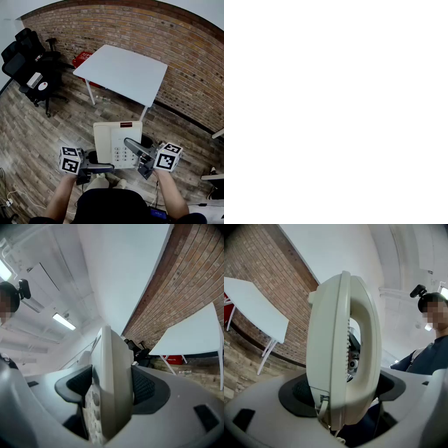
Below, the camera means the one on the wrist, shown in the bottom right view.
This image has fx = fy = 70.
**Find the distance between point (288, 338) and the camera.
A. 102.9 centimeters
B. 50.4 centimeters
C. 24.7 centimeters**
A

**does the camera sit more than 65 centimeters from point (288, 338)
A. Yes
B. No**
A

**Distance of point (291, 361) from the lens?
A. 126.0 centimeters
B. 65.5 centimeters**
A

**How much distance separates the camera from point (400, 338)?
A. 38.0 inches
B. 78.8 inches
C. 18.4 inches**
B

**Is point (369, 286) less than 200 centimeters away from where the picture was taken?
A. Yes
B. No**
A

